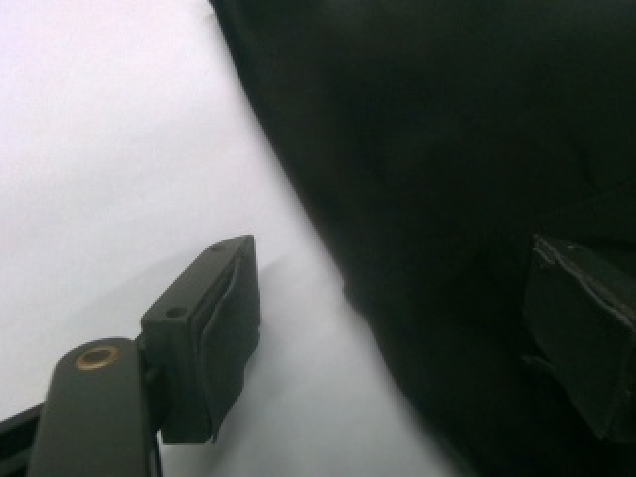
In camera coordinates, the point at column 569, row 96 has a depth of 16cm.
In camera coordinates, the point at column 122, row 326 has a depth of 10cm.
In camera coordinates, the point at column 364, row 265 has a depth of 10cm.
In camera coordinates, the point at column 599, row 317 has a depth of 7cm.
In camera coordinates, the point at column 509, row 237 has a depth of 11cm.
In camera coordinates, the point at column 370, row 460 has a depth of 9cm.
